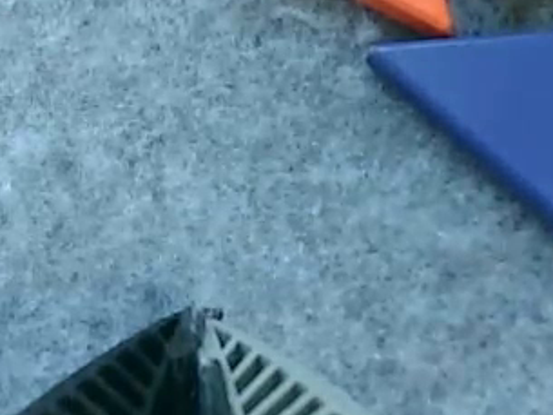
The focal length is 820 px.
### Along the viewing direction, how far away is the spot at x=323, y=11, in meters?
0.138 m

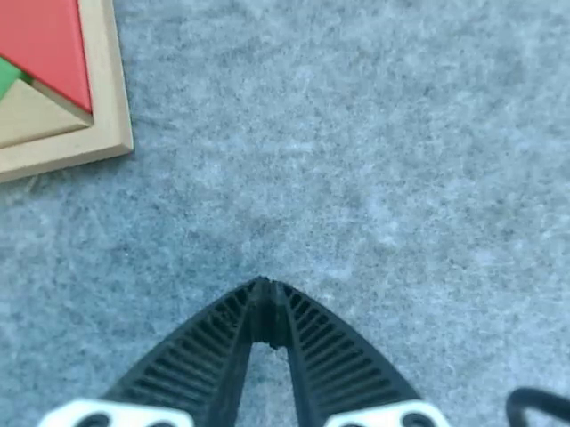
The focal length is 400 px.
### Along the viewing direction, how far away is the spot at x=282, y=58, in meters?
0.151 m

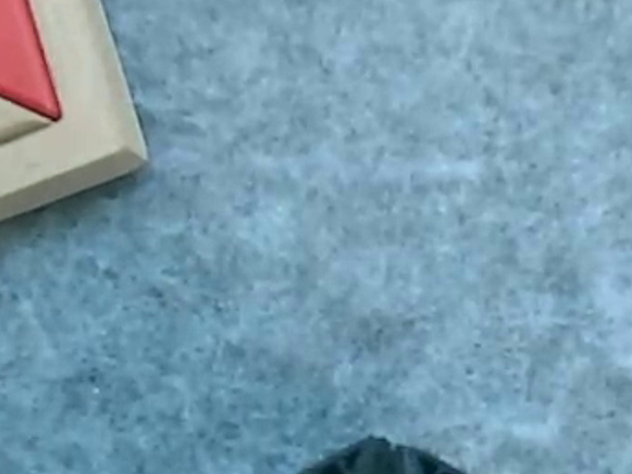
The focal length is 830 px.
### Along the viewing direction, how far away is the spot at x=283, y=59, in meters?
0.156 m

